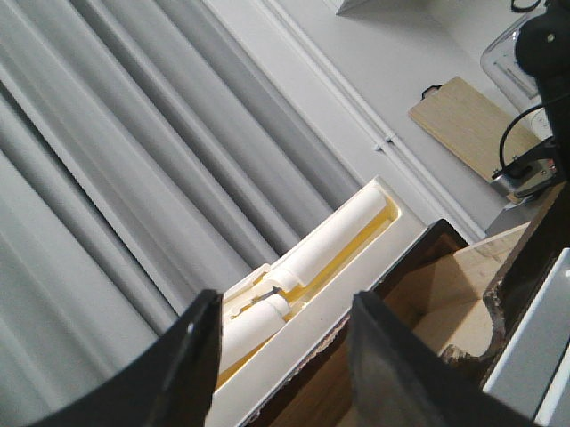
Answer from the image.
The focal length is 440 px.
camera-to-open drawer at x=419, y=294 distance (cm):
48
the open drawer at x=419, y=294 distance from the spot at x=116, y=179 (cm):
67
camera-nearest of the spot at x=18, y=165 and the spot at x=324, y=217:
spot at x=18, y=165
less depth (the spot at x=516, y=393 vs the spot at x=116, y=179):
spot at x=516, y=393
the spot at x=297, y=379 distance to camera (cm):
32
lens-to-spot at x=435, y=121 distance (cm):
127
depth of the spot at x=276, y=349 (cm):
33
